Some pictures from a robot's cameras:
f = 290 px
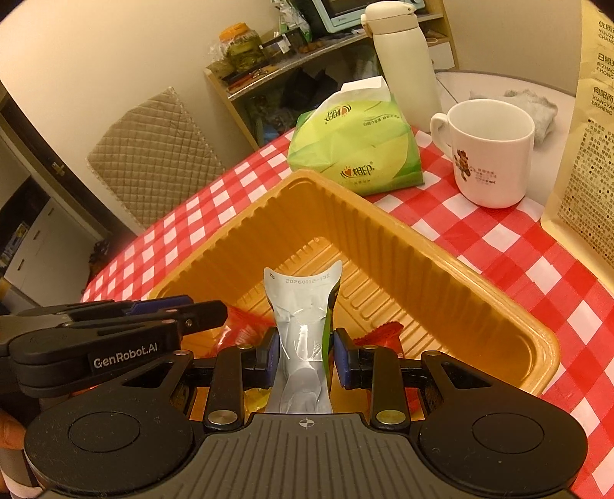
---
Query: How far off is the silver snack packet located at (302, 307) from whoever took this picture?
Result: 14.4 cm.
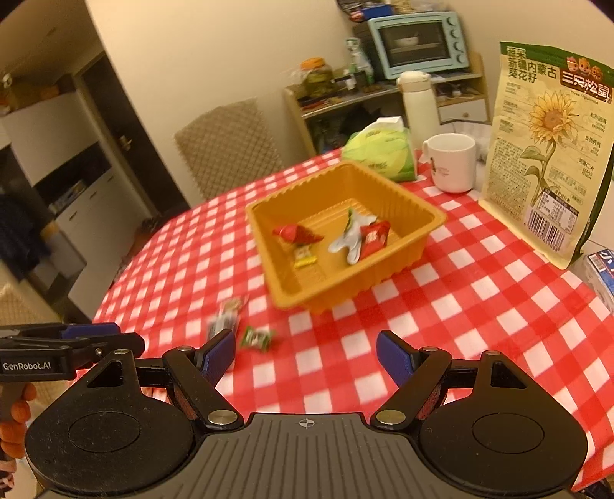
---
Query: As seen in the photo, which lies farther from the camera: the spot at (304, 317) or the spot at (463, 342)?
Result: The spot at (304, 317).
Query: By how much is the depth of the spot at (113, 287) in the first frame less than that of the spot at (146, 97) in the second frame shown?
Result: 68.6 cm.
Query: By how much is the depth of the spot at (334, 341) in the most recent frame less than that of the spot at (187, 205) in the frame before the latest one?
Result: 17.6 cm.
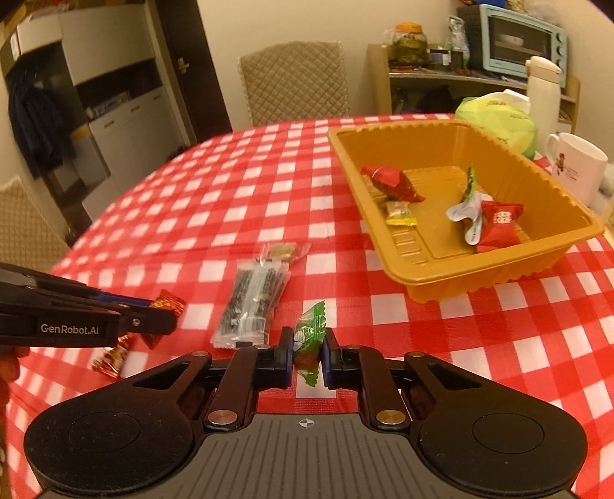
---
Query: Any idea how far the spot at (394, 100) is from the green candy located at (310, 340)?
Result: 131.6 cm.
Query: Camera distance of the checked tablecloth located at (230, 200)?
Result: 38.6 cm.
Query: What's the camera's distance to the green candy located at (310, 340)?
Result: 12.0 cm.
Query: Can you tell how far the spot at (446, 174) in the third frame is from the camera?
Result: 35.0 cm.
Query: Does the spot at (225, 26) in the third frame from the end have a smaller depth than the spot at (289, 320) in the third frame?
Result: Nope.
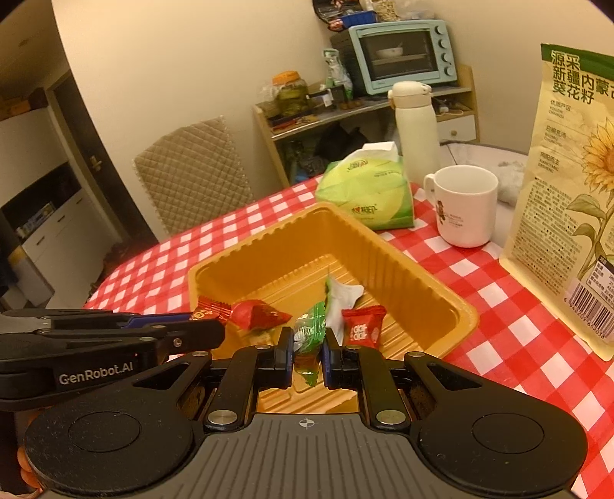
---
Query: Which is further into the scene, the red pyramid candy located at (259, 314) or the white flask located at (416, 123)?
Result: The white flask.
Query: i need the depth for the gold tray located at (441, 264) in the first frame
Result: 15.8 cm.
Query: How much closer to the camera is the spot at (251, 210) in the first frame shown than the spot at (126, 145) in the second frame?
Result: 232.8 cm.
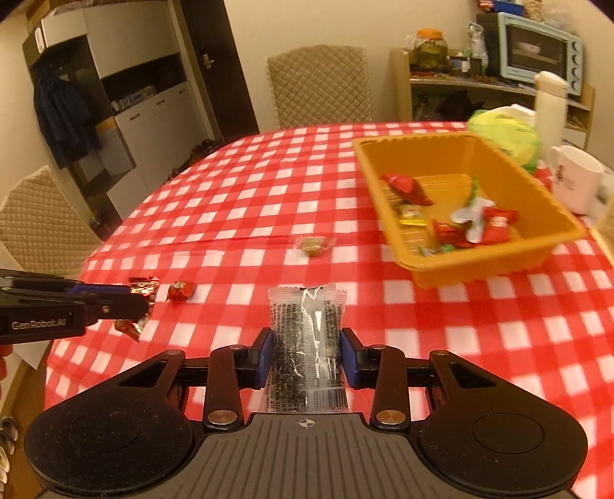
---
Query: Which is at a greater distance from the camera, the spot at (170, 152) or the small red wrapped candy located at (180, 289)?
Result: The spot at (170, 152).
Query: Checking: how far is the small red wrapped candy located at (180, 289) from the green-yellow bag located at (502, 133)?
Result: 52.4 cm.
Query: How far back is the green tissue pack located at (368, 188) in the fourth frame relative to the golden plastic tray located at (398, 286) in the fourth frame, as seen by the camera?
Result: 10.6 cm.
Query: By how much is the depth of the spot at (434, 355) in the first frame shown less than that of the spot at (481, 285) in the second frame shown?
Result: 20.8 cm.
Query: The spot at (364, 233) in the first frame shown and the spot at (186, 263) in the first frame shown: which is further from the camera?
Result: The spot at (186, 263) in the first frame shown.
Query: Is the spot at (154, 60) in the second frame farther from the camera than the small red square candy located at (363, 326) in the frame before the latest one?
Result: Yep.
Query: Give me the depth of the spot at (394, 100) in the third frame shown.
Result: 110.3 cm.
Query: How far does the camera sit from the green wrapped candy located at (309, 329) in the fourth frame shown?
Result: 12.6 cm.
